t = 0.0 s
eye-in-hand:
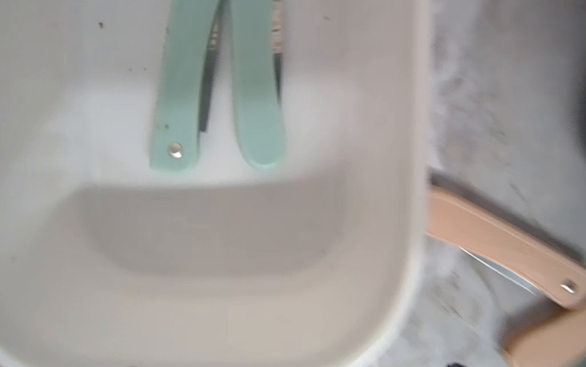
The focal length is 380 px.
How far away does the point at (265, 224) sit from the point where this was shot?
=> 19.2 centimeters
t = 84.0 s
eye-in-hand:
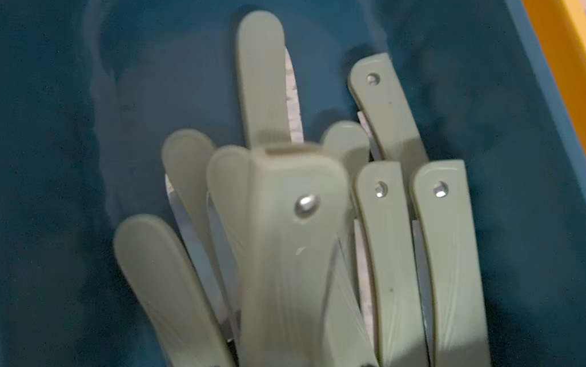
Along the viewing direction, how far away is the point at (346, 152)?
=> 15.0 centimeters
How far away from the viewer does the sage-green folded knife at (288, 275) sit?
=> 10.6 centimeters
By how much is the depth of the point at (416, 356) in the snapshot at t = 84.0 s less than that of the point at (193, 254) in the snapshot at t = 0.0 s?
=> 6.7 centimeters
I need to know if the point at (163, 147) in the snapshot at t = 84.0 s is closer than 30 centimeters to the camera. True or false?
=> True
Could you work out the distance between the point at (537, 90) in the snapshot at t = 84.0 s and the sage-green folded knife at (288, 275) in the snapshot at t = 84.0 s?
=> 8.3 centimeters
